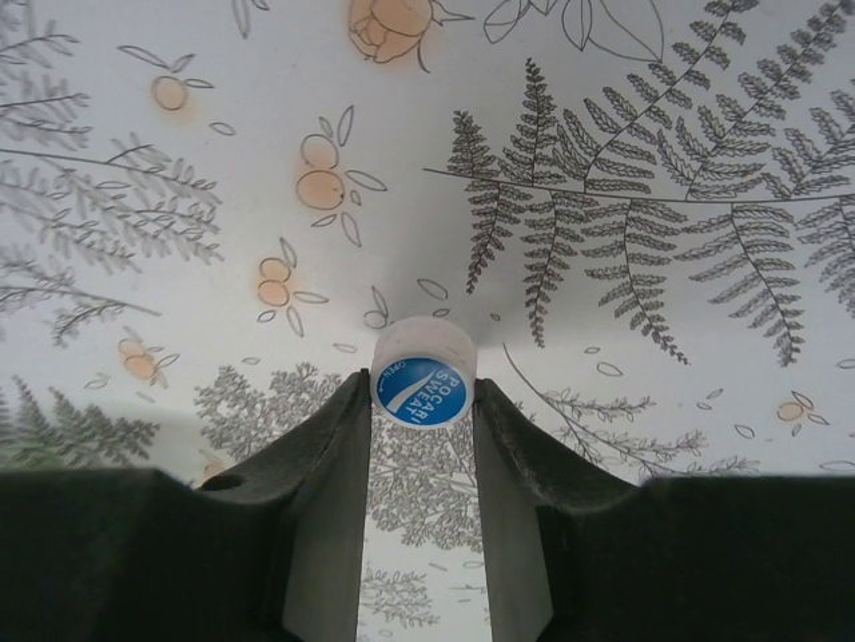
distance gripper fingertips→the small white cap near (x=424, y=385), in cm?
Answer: 1.2 cm.
